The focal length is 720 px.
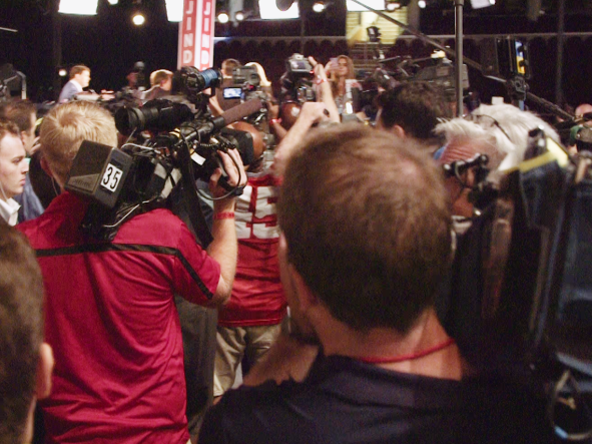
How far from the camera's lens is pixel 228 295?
6.62 feet

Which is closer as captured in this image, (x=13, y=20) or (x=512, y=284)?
(x=512, y=284)

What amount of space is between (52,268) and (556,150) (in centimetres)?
126

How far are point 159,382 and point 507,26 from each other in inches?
478

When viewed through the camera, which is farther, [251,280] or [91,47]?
[91,47]

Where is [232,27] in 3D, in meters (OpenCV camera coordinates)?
(-1.20, -3.68, 13.46)

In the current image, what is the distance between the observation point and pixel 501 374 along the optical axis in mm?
981

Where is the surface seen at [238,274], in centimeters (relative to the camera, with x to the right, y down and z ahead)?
(-24, 22, 304)

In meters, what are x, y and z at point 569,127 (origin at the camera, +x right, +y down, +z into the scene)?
(1.32, -0.46, 3.55)

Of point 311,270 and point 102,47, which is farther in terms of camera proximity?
point 102,47

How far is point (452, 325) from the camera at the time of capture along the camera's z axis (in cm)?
116

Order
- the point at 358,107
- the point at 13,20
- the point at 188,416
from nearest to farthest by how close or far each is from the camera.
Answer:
the point at 188,416, the point at 358,107, the point at 13,20

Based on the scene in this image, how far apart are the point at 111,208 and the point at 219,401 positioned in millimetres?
780

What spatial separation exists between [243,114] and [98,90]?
1284 centimetres

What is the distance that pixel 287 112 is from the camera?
359 centimetres

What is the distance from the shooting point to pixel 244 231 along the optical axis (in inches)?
119

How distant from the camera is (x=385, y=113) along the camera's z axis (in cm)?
285

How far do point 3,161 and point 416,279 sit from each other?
7.27 feet

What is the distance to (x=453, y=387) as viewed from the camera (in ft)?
3.25

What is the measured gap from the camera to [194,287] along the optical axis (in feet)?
6.12

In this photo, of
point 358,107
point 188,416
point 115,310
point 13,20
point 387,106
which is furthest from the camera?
point 13,20

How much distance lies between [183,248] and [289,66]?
2215mm

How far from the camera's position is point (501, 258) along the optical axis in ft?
3.36
